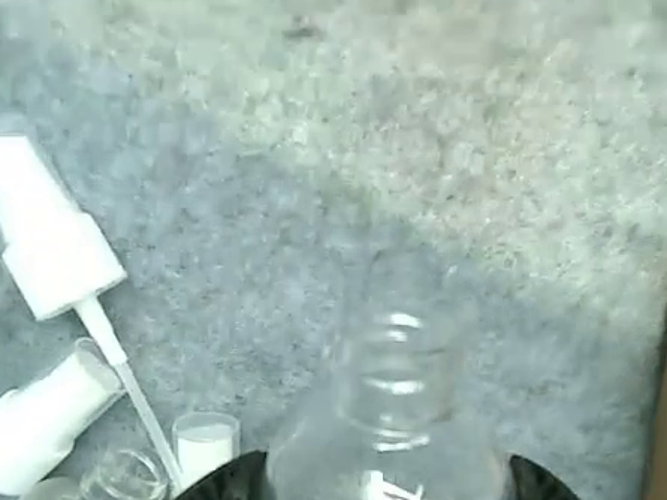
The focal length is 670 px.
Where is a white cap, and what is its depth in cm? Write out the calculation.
Pixel: (27, 431)
Edge pixels: (1, 399), (56, 464)
Apparent span = √((56 − 1)² + (464 − 399)²) = 85 px
Physical span ≈ 2.1 cm
Distance = focal length × physical span / apparent span = 670 × 2.1 / 85 = 16.6 cm
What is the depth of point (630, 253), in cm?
16.9
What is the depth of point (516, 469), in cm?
12.1
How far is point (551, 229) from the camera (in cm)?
16.7
